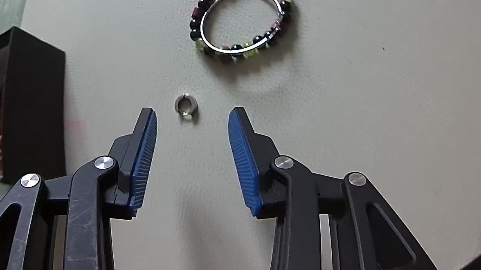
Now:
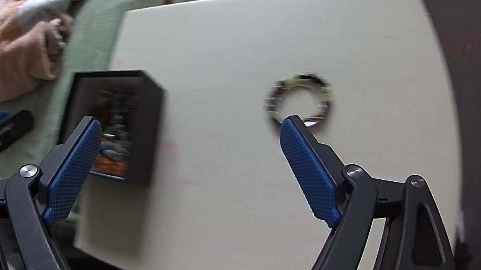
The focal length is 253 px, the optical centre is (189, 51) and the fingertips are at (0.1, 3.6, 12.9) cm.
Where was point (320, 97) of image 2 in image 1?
out of view
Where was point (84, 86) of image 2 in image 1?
out of view
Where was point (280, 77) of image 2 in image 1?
out of view
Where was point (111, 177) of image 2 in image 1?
out of view
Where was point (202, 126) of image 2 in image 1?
[110, 85]
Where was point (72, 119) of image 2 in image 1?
out of view
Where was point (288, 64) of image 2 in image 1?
out of view
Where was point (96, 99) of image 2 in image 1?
out of view
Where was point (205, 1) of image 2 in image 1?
out of view
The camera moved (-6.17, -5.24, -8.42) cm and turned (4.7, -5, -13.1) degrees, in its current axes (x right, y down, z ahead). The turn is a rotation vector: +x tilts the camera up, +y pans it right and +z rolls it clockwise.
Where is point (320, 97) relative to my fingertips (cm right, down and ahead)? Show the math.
Same point in image 1: out of view, so can't triangulate
Depth ≈ 22.8 cm
Right of the camera ≈ 13.2 cm
Down from the camera ≈ 4.6 cm
From the fingertips = (right, down, depth) - fingertips = (13.2, 4.6, 22.8) - (0.1, 3.6, 12.9) = (13.1, 1.0, 9.9) cm
Between the fingers? no
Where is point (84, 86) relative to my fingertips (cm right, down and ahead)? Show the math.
Same point in image 1: out of view, so can't triangulate
Depth ≈ 29.1 cm
Right of the camera ≈ -13.0 cm
Down from the camera ≈ 4.4 cm
From the fingertips = (right, down, depth) - fingertips = (-13.0, 4.4, 29.1) - (0.1, 3.6, 12.9) = (-13.1, 0.8, 16.2) cm
Between the fingers? no
